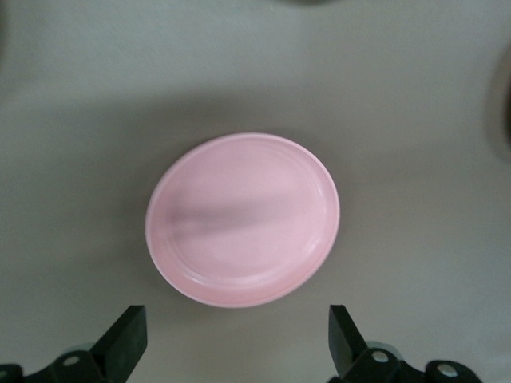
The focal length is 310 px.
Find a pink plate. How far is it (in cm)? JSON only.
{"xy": [242, 219], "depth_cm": 33.2}
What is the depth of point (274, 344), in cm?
42.3
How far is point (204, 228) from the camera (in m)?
0.326
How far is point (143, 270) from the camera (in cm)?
33.3
